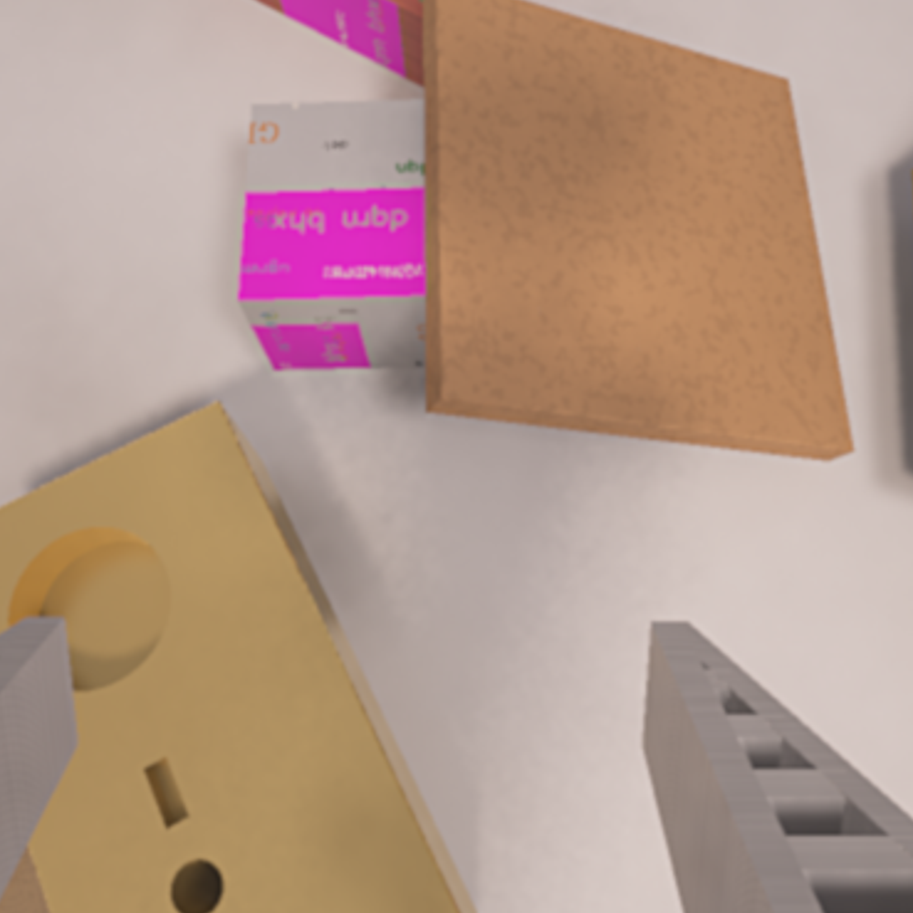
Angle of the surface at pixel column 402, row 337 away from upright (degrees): 0 deg
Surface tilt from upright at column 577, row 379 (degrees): 66 deg
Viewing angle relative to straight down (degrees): 17 deg
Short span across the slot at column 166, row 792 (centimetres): 0.6 centimeters
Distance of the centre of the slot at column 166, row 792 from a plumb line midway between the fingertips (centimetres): 5.9 centimeters
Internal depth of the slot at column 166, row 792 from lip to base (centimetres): 0.9 centimeters
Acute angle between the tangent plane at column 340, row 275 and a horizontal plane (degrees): 0 deg
